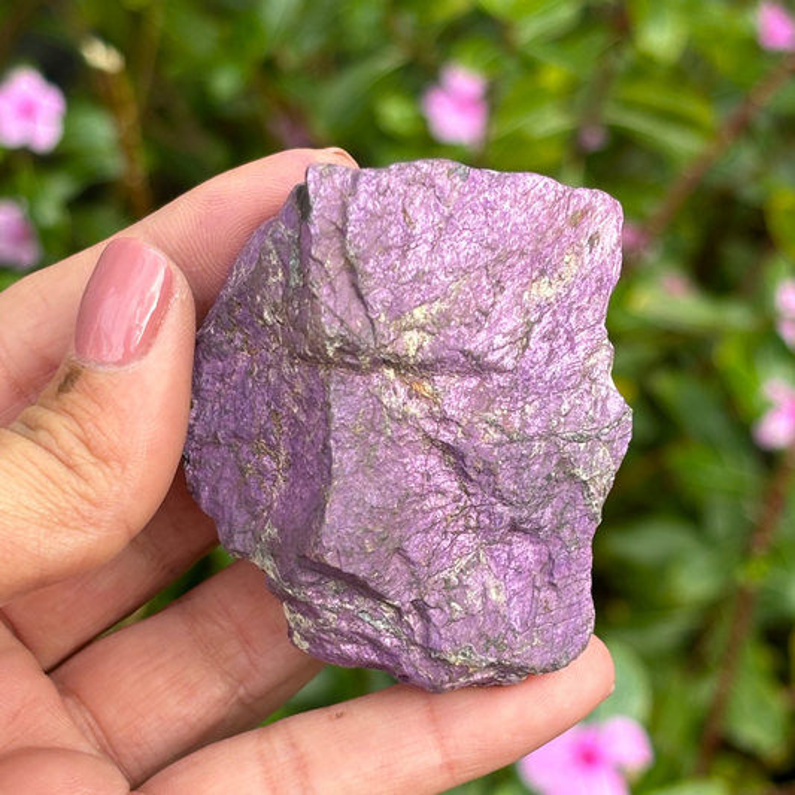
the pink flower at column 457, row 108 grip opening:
32 millimetres
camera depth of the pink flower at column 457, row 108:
576 millimetres
